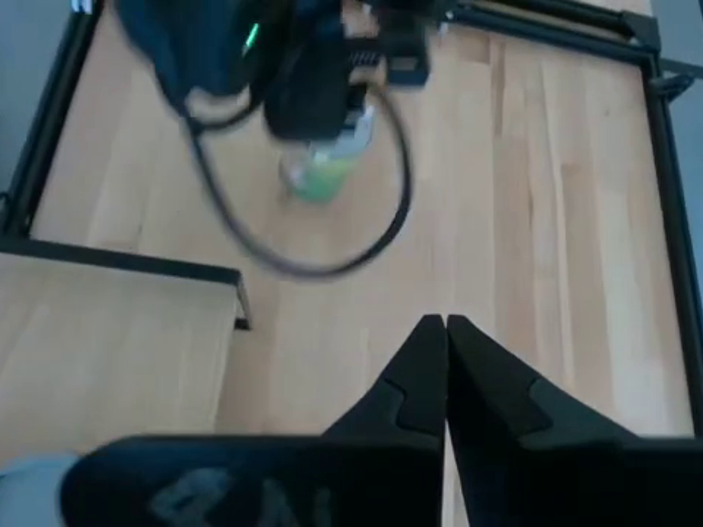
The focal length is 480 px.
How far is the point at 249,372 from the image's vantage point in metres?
0.46

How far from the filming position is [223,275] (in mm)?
304

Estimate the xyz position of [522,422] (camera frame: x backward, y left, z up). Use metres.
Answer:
(-0.060, -0.022, -0.021)

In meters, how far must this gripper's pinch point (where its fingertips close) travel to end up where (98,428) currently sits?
0.27

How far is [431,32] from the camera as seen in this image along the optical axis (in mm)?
627

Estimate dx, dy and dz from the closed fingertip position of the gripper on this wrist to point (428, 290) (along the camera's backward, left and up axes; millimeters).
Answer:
(-407, -66, -11)

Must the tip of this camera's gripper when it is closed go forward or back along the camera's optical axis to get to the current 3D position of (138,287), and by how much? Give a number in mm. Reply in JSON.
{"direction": "forward", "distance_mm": 218}

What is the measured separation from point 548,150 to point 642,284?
0.21m

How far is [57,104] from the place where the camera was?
512 mm

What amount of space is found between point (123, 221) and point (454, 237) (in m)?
0.35

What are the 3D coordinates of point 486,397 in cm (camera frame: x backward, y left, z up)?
(-6.7, -2.0, -1.9)

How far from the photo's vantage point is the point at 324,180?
50.6 centimetres

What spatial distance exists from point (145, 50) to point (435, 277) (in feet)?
1.21

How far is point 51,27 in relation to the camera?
1.46m

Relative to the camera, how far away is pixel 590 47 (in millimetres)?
655

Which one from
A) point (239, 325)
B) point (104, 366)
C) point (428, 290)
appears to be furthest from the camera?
point (428, 290)

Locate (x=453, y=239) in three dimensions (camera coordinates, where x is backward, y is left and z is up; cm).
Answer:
(-53.8, -11.7, 2.8)

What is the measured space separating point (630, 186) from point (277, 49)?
1.719ft

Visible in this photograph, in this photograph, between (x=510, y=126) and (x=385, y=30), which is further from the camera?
(x=510, y=126)

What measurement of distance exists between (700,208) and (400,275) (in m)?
1.71

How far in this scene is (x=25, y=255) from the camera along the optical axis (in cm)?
29.6

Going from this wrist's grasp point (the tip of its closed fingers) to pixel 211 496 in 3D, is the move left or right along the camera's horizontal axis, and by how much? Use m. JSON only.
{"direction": "left", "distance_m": 0.029}

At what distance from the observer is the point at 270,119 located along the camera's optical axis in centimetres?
28.8

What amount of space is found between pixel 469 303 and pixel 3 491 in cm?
41.1

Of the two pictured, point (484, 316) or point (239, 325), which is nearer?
point (239, 325)

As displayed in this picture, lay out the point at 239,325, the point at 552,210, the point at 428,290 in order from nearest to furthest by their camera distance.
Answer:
the point at 239,325
the point at 428,290
the point at 552,210

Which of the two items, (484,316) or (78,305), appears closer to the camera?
(78,305)
